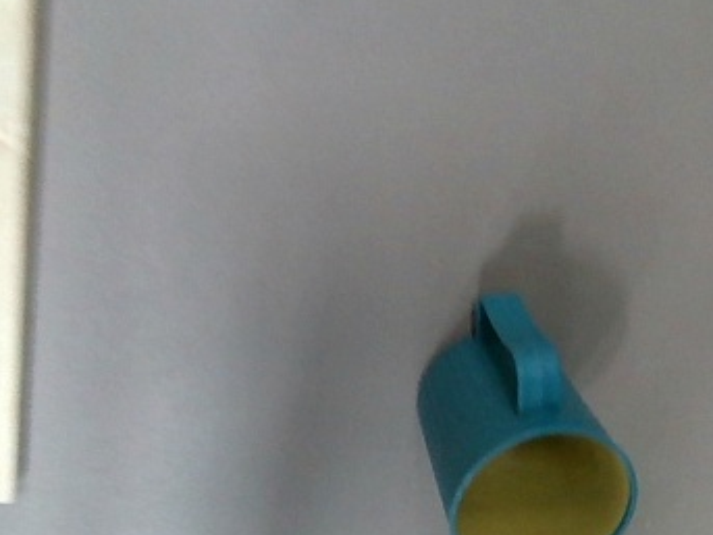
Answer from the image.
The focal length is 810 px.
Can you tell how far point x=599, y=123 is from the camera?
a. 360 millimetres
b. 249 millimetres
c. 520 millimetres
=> a. 360 millimetres
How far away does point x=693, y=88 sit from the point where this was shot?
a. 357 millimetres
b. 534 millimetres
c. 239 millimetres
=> a. 357 millimetres
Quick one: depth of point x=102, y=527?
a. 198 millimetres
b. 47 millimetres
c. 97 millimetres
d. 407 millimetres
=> d. 407 millimetres
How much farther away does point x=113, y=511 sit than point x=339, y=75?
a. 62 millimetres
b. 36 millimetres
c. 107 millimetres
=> a. 62 millimetres
